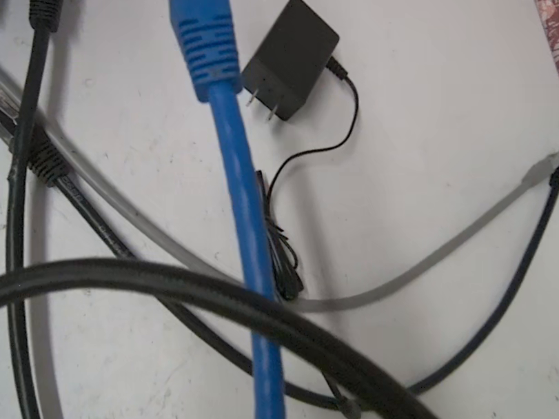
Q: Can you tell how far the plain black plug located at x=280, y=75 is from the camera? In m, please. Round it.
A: 0.24 meters
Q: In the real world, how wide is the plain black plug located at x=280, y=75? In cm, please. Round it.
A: 3 centimeters
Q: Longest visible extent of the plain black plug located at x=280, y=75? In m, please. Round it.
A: 0.06 meters
